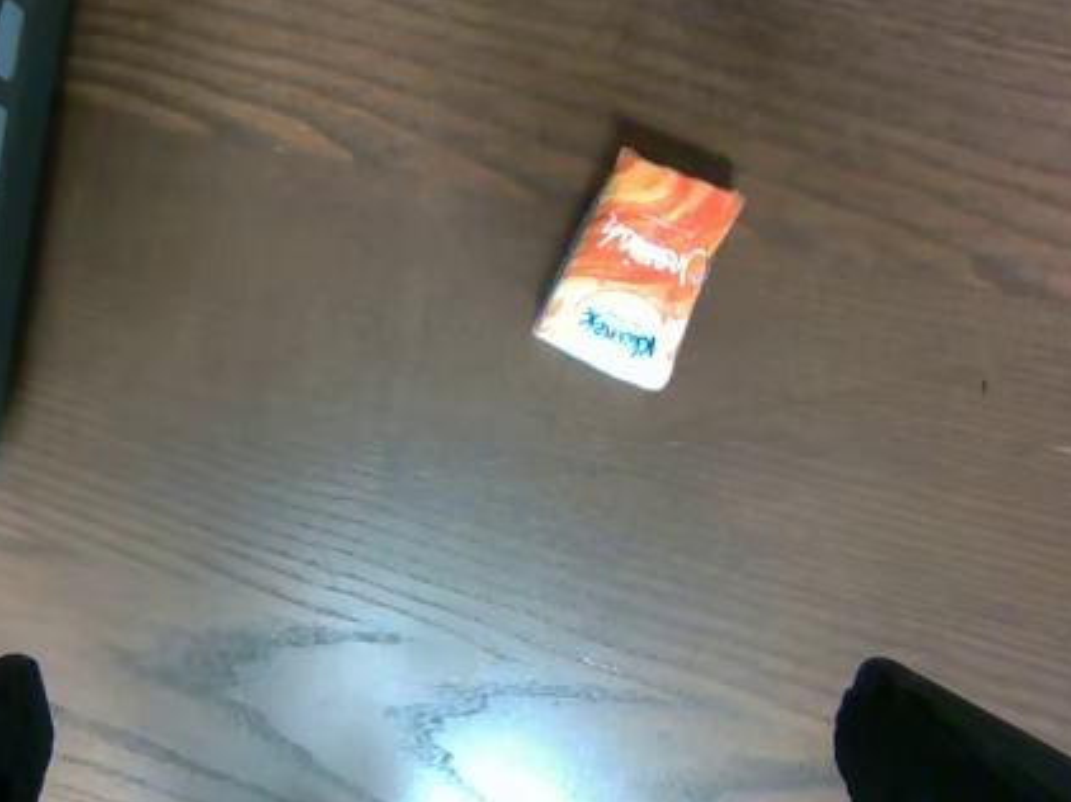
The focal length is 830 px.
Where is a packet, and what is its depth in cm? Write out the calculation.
Location: (612, 321)
Opposite edges: (595, 366), (677, 172)
Apparent size = sqrt((677 - 595)^2 + (366 - 172)^2) = 211 px
True size: about 7.3 cm
Distance = focal length * true size / apparent size = 830 * 7.3 / 211 = 28.7 cm
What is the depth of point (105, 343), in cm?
34.1
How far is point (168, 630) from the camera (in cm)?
34.1
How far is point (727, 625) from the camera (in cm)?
31.9
